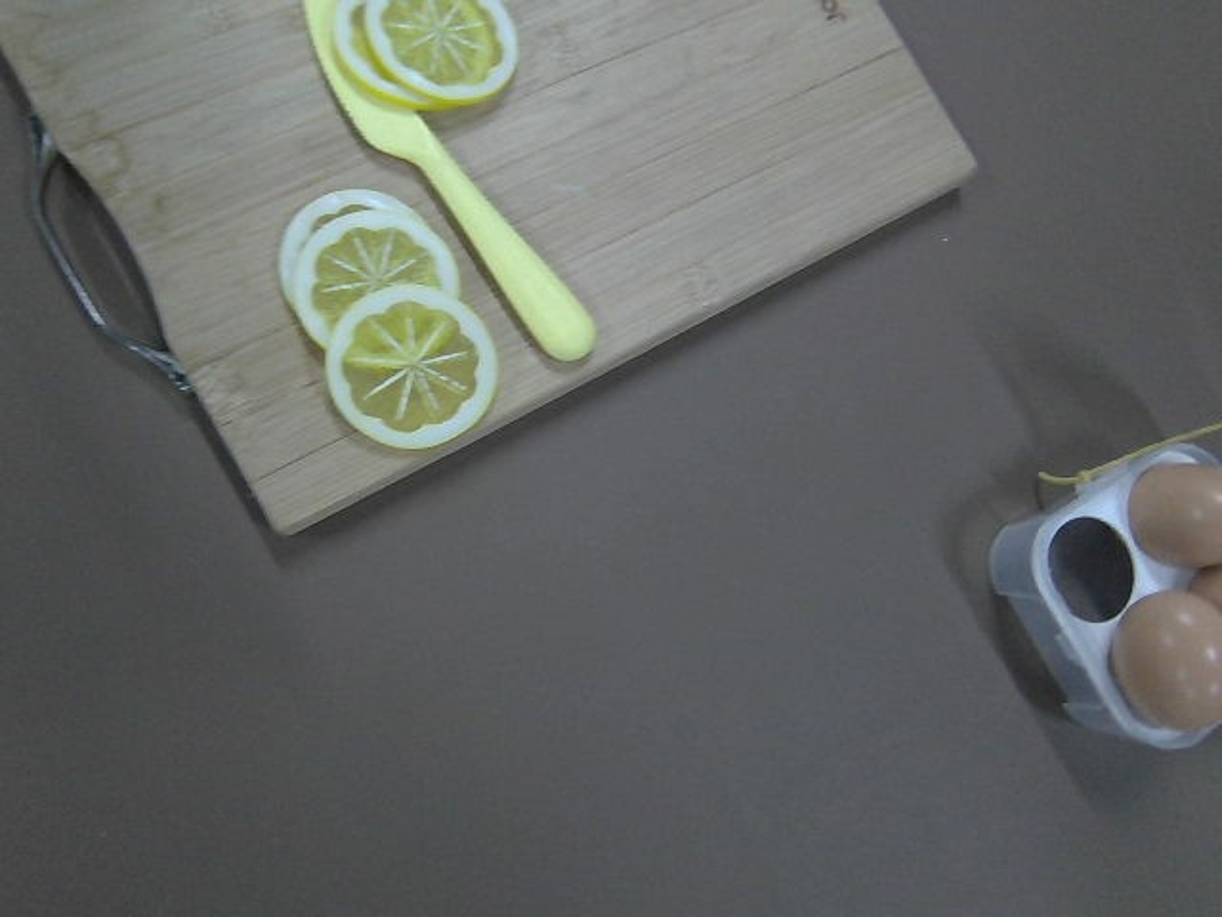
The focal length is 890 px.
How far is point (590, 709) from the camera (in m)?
0.332
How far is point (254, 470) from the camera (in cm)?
30.4
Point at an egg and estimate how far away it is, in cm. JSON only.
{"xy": [1169, 635], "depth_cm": 32.0}
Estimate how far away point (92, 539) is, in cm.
30.7
